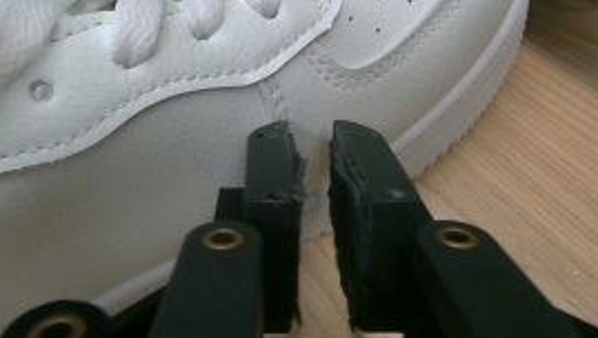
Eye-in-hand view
### Looking at this photo, what's the depth of point column 503, row 96? Tell me briefly.
165 millimeters.

### Looking at this photo, what's the depth of point column 592, row 145? Tell me briefly.
154 millimeters.

### Looking at this photo, what's the depth of point column 372, row 145? Tell me briefly.
89 millimeters.

### Looking at this photo, what's the depth of point column 550, row 107? Tell me briefly.
161 millimeters.

### Looking at this photo, what's the depth of point column 379, row 156? Tell me briefly.
85 millimeters.

### Looking at this photo, what's the depth of point column 72, row 27? Tell me briefly.
80 millimeters.

